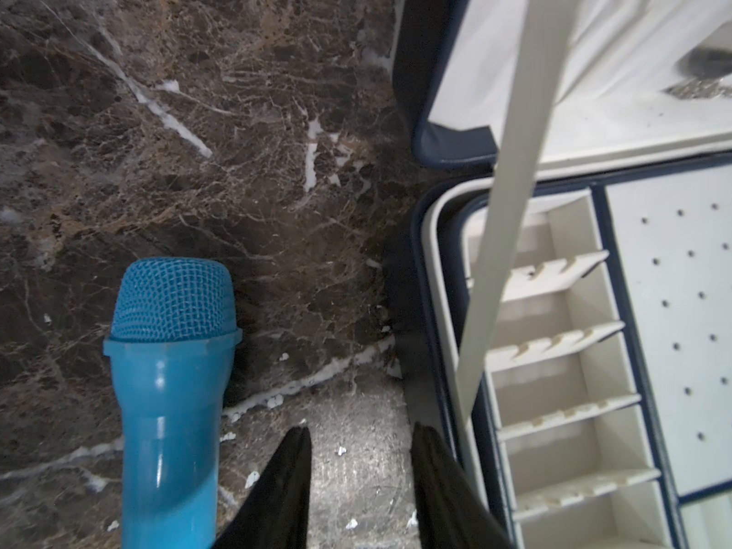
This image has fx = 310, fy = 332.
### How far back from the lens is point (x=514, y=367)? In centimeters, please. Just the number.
12.3

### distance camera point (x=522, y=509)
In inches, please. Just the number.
3.9

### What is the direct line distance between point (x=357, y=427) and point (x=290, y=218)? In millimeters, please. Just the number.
109

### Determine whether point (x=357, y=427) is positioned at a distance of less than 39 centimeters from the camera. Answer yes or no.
Yes.

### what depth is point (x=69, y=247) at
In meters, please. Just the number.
0.151

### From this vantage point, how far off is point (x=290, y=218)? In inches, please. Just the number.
6.5

